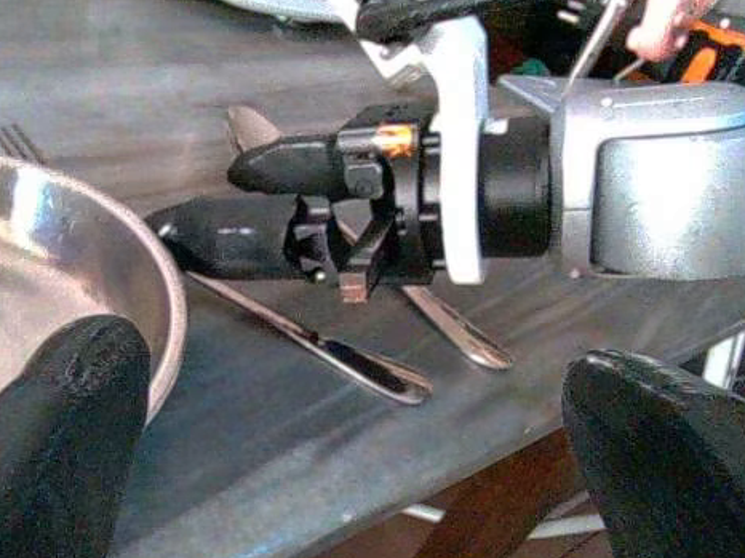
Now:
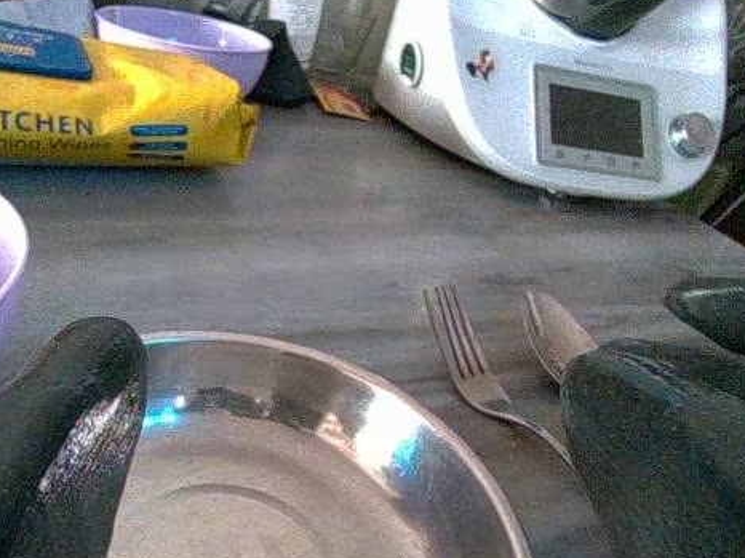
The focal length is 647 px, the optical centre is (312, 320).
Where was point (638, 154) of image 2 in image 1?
out of view
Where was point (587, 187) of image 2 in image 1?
[313, 12]
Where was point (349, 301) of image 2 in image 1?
[47, 132]
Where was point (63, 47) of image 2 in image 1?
out of view
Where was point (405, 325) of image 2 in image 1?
[107, 151]
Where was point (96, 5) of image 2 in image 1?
out of view
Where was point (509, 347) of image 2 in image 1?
[217, 164]
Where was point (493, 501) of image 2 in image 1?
[154, 282]
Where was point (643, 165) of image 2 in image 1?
out of view
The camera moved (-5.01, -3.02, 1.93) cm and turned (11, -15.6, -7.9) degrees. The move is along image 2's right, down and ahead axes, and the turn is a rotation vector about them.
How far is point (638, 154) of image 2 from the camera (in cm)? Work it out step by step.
Match in image 1: out of view, so can't triangulate
Depth by eye ≈ 55.7 cm
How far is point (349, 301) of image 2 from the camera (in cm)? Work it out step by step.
Match in image 1: (47, 132)
Lens distortion: small
Corrected for the turn = (47, 132) rotated by (-11, 15.6, 7.9) degrees = (259, 250)
Parallax in x = 259 − 349 = -90 px
Pixels from centre = 259 − 312 = -53 px
Depth = (focal length × move right − pixels from centre × move ahead) / parallax = (647 × (-5.01) − (-53) × 1.93) / (-90) = (-3241.47 − (-102.29)) / (-90) = -3139.18 / (-90) = 34.9 cm
